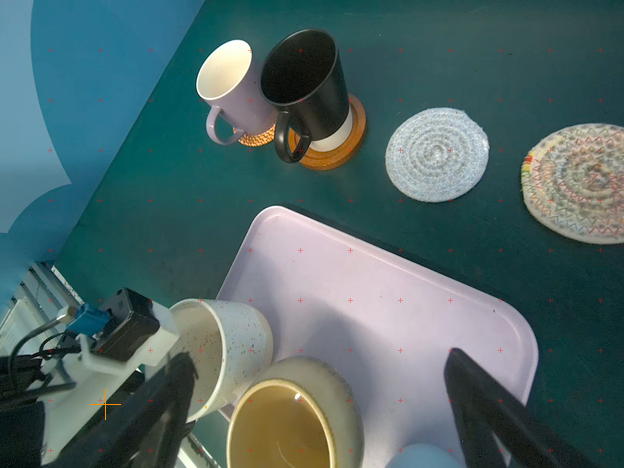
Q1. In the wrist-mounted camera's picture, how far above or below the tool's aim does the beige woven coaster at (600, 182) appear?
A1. Up by 8 mm.

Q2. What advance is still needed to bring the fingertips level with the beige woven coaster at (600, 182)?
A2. 154 mm.

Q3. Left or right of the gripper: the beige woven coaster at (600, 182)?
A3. Right.

